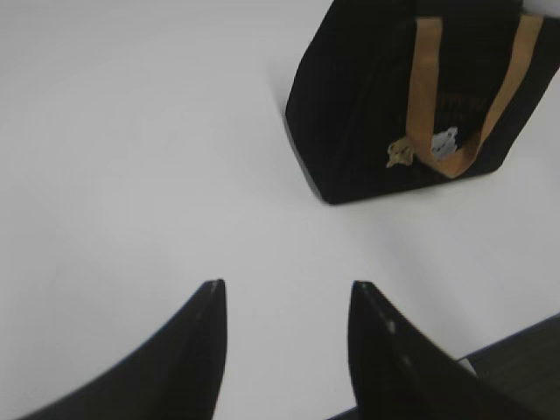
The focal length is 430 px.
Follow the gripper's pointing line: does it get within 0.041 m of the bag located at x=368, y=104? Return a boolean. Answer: false
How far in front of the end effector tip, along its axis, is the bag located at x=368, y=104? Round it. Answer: 19 cm
